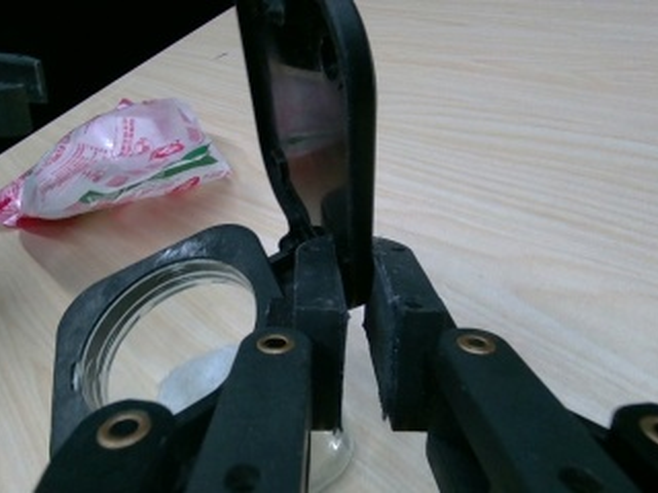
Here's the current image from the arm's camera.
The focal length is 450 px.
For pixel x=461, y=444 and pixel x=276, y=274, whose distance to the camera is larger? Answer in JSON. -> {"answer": "pixel x=276, y=274"}
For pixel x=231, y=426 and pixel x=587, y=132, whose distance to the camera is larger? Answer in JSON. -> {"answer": "pixel x=587, y=132"}
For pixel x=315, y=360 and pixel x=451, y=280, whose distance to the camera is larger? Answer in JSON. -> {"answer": "pixel x=451, y=280"}
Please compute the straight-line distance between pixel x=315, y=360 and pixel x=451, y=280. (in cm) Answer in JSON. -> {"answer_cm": 15.7}
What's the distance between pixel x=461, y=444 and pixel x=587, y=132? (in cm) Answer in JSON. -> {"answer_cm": 26.2}
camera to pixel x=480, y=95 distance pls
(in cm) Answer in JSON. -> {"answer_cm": 31.9}
